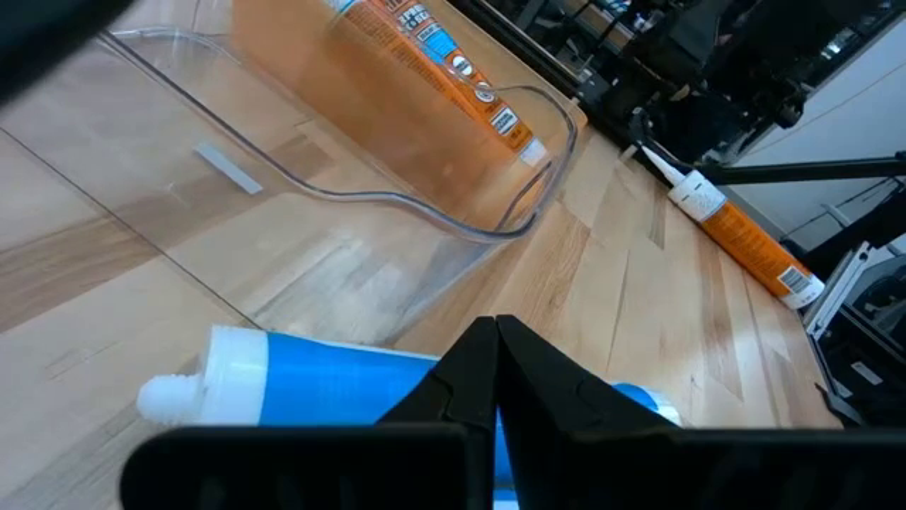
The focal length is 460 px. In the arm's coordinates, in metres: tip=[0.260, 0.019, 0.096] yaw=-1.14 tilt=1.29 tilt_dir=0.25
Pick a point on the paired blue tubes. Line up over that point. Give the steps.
Paired blue tubes: at (327, 390)
Where the gripper would land: (325, 504)
Gap right in the picture ≈ -0.020 m
Gap up in the picture ≈ 0.016 m
Picture right, in the arm's axes = (cos(yaw), sin(yaw)) = (cos(-1.14), sin(-1.14)) = (0.418, -0.909)
Picture up, in the arm's axes = (-sin(yaw), cos(yaw)) = (0.909, 0.418)
Move = gap right * picture right + gap up * picture up = -0.020 * (0.418, -0.909) + 0.016 * (0.909, 0.418) = (0.006, 0.025) m
Goal = tip + move = (0.260, 0.019) + (0.006, 0.025) = (0.266, 0.044) m
Distance to move = sqrt(0.006^2 + 0.025^2) = 0.026 m
Lined up before the move (within 0.02 m)? 0.026 >= 0.02, so no
